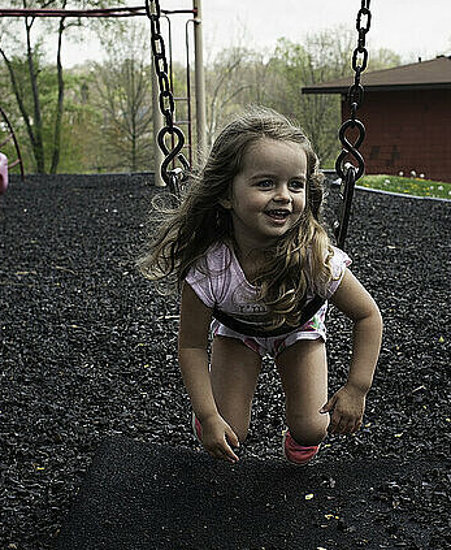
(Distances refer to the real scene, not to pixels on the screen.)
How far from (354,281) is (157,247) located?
560 millimetres

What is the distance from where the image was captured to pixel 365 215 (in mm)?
7696

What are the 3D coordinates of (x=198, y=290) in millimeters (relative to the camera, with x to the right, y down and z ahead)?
(-74, 42, 2371)

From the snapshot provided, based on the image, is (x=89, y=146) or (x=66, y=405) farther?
(x=89, y=146)

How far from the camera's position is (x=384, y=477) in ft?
9.34

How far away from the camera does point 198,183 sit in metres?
2.38

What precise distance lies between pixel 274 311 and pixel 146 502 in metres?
0.77

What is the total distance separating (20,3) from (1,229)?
661 inches

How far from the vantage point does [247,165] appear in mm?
2212

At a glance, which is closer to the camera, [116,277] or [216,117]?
[116,277]

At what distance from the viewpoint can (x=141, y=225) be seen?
7.45 metres

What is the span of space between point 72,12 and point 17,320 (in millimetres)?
5779

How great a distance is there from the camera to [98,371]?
388 cm

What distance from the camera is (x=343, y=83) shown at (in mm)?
17096

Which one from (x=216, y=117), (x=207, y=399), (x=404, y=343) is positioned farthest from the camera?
(x=216, y=117)

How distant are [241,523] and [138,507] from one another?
1.08ft

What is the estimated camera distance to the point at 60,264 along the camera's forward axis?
19.9 ft

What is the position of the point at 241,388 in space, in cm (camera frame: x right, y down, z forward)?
(5, 35, 273)

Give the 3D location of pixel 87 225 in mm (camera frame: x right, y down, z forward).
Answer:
(-1191, -428, 7537)

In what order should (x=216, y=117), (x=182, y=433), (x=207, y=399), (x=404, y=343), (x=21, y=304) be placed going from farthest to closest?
(x=216, y=117) → (x=21, y=304) → (x=404, y=343) → (x=182, y=433) → (x=207, y=399)

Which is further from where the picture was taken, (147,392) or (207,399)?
(147,392)

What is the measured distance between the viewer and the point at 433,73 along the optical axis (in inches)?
679

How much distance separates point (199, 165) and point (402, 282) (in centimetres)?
302
